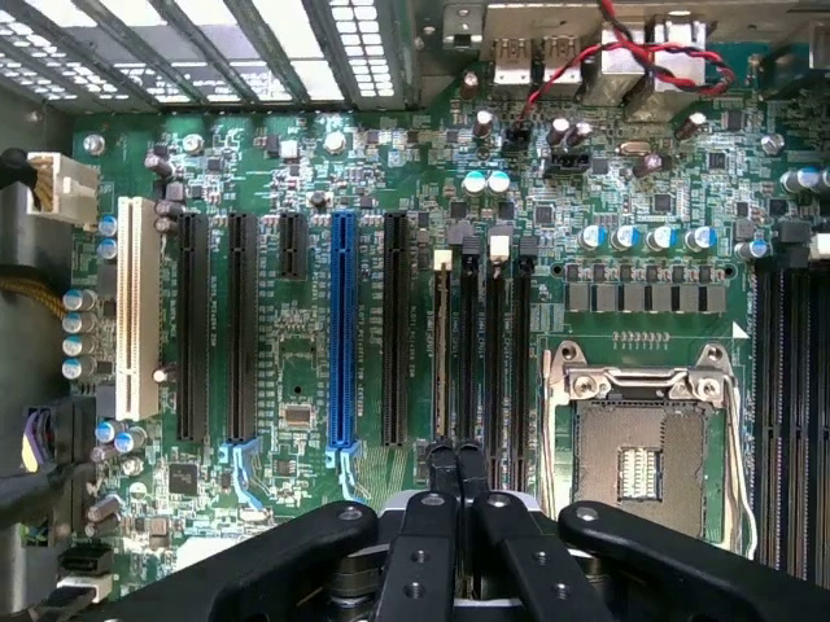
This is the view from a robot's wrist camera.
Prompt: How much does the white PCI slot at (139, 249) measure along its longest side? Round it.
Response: Taking its longest dimension, the white PCI slot at (139, 249) measures about 3 in.

